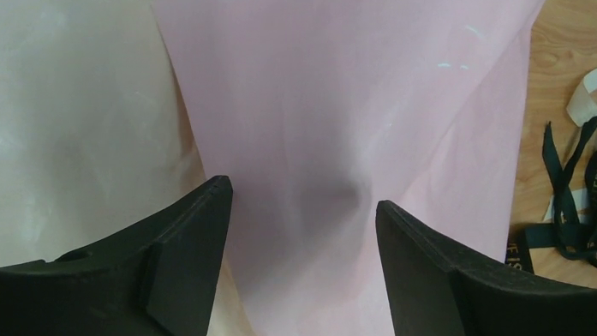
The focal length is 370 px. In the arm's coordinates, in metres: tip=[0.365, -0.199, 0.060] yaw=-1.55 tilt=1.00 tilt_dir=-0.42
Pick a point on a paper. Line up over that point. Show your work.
Paper: pixel (348, 51)
Going straight down, the gripper lands at: (280, 199)
Gap right in the image: about 0.022 m
Gap up in the image: about 0.065 m
Image right, in the arm's axes = (cos(yaw), sin(yaw)) = (cos(-1.55), sin(-1.55)) = (0.021, -1.000)
Image up, in the arm's axes = (-sin(yaw), cos(yaw)) = (1.000, 0.021)
Move = gap right * image right + gap up * image up = 0.022 * (0.021, -1.000) + 0.065 * (1.000, 0.021) = (0.065, -0.021) m
Target = tip + move = (0.365, -0.199) + (0.065, -0.021) = (0.430, -0.220) m
Length of the move = sqrt(0.065^2 + (-0.021)^2) = 0.068 m
Lined up already (within 0.02 m)? 0.068 >= 0.02, so no
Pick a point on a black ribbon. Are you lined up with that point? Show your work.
Black ribbon: pixel (589, 241)
Going straight down, the gripper lands at: (280, 199)
Gap right in the image: about 0.409 m
Gap up in the image: about -0.072 m
Image right, in the arm's axes = (cos(yaw), sin(yaw)) = (cos(-1.55), sin(-1.55)) = (0.021, -1.000)
Image up, in the arm's axes = (-sin(yaw), cos(yaw)) = (1.000, 0.021)
Move = gap right * image right + gap up * image up = 0.409 * (0.021, -1.000) + (-0.072) * (1.000, 0.021) = (-0.063, -0.411) m
Target = tip + move = (0.365, -0.199) + (-0.063, -0.411) = (0.302, -0.610) m
Length of the move = sqrt((-0.063)^2 + (-0.411)^2) = 0.416 m
Lined up (within 0.02 m)? 0.416 >= 0.02, so no
